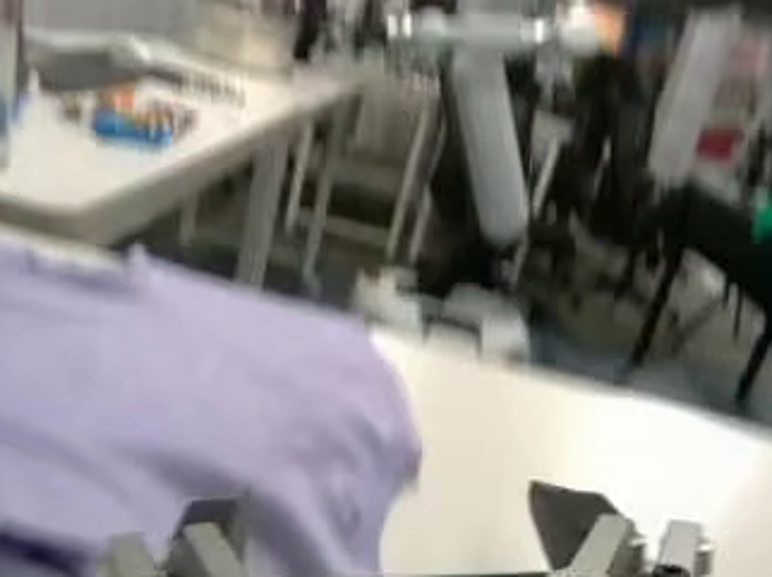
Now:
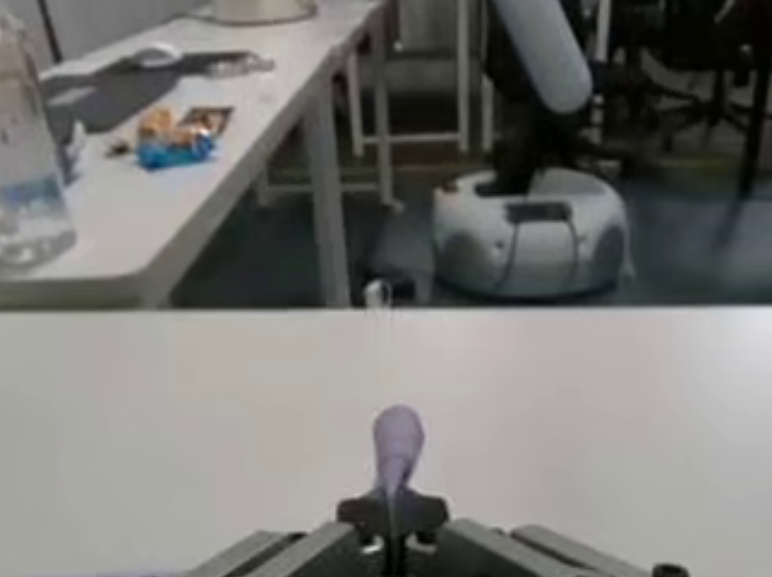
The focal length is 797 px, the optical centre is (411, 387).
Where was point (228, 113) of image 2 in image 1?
[191, 116]
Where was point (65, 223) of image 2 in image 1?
[0, 149]
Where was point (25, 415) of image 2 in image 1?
out of view
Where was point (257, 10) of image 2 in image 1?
[237, 50]
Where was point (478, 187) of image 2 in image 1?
[398, 285]
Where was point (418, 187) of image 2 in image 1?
[339, 272]
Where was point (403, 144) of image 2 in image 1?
[334, 233]
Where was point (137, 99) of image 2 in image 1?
[101, 77]
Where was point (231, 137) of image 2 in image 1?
[185, 138]
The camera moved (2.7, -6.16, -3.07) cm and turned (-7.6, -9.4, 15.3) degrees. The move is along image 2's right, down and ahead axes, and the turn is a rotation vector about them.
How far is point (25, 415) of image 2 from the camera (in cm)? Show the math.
Same point in image 1: out of view, so can't triangulate
Depth by eye ≈ 49.5 cm
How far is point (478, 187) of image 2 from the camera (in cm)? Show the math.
Same point in image 1: (398, 285)
Lens distortion: small
Corrected for the turn = (398, 285) rotated by (7.6, 9.4, -15.3) degrees = (488, 164)
Disparity in y = 164 - 187 = -23 px
Pixels from centre = 164 - 387 = -223 px
Depth = (focal length × move down - pixels from centre × move ahead) / disparity = (797 × (-6.16) - (-223) × (-3.07)) / (-23) = (-4909.52 - 684.61) / (-23) = -5594.13 / (-23) = 243.2 cm
